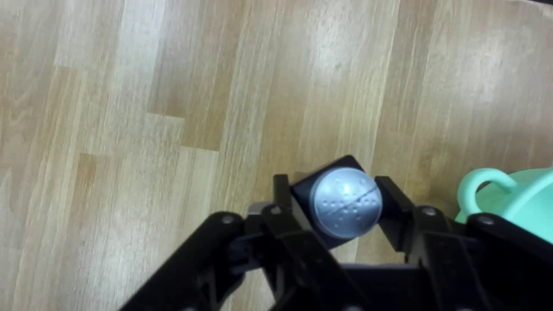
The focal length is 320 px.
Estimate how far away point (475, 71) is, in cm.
23.5
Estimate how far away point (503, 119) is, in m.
0.237
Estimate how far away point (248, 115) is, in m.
0.224
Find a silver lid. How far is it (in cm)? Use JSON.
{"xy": [346, 198], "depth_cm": 14.4}
